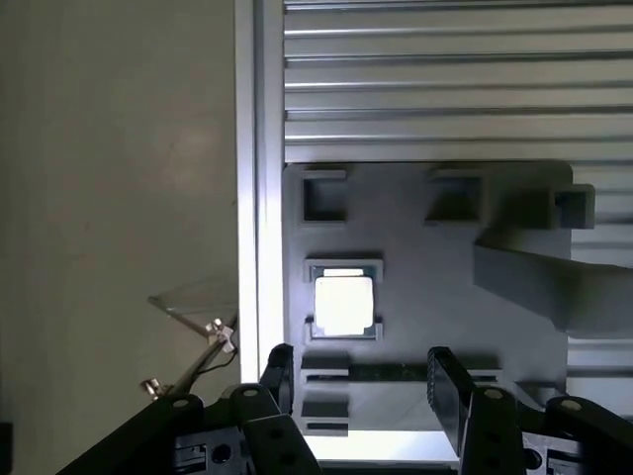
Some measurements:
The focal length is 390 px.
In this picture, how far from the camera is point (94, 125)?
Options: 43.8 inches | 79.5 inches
43.8 inches
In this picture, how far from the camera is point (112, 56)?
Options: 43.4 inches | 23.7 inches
43.4 inches
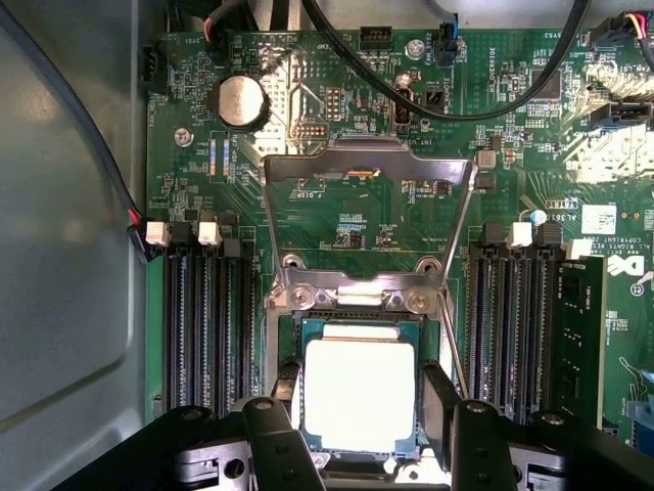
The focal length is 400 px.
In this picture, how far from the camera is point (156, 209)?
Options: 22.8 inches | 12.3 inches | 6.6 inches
6.6 inches
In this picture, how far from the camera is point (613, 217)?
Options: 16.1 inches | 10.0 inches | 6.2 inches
6.2 inches
